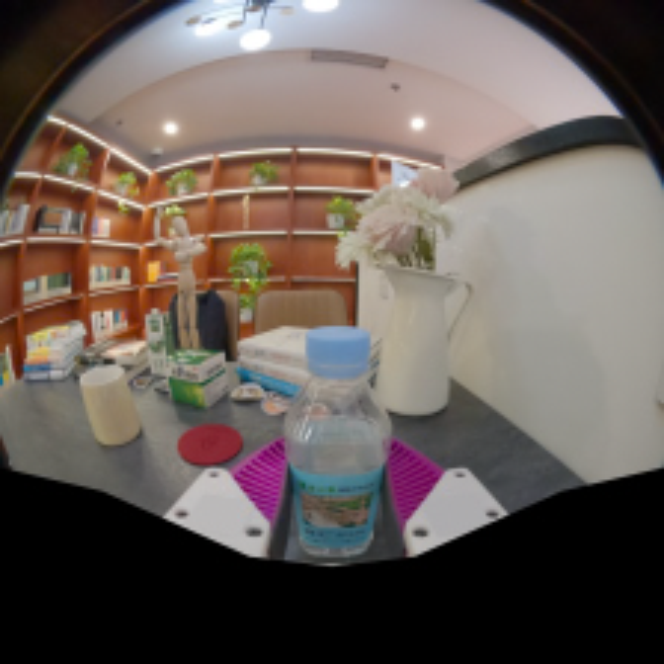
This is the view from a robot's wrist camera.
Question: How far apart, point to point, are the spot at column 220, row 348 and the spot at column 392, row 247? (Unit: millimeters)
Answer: 977 mm.

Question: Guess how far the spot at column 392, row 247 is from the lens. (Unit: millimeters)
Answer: 299 mm.

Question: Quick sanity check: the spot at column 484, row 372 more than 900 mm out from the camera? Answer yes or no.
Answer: No.

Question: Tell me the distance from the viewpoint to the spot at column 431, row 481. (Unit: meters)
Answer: 0.090 m.

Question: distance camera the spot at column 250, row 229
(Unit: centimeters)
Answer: 227.1 cm.

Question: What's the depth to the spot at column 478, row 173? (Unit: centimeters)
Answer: 33.2 cm.

